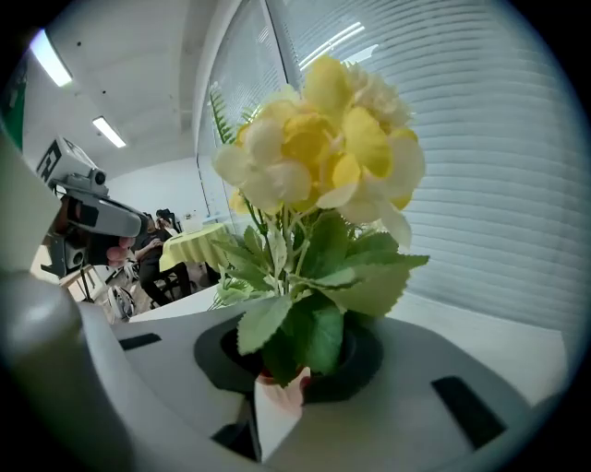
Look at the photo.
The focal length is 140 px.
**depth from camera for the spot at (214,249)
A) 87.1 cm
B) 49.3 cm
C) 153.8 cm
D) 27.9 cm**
C

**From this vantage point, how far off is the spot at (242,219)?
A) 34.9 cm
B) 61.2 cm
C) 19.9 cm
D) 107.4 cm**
D

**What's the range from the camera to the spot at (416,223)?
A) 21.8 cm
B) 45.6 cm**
A

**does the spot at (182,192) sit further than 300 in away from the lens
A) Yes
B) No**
B

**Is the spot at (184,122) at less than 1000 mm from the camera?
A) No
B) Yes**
A

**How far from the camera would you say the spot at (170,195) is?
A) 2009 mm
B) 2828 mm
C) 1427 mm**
B

